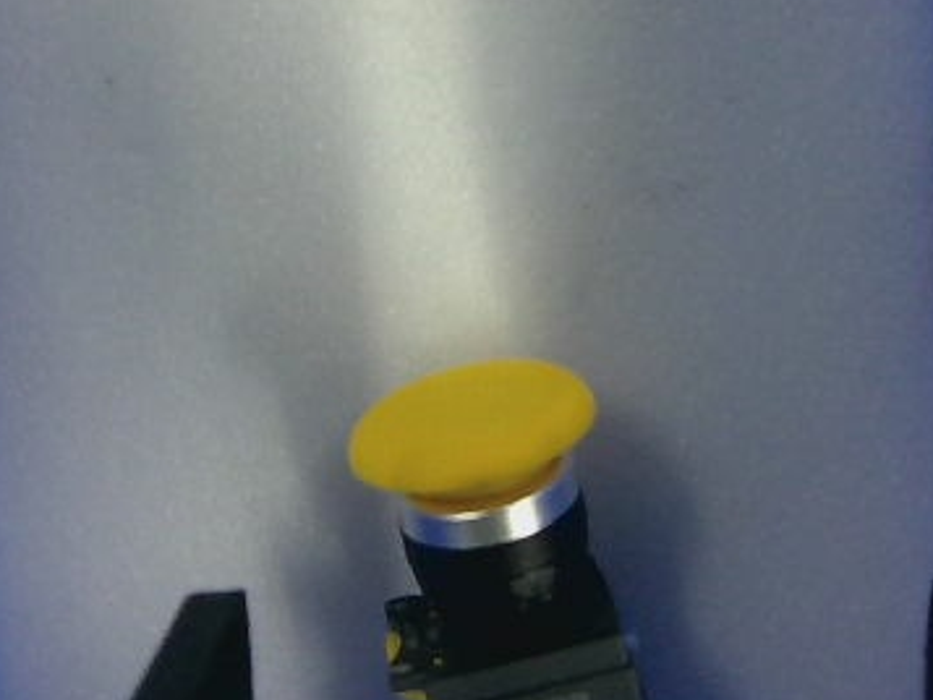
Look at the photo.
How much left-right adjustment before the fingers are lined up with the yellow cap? Left by 1.6cm
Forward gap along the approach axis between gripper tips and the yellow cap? ~2.9cm
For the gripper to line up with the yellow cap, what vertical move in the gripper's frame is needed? Up by 1.8cm
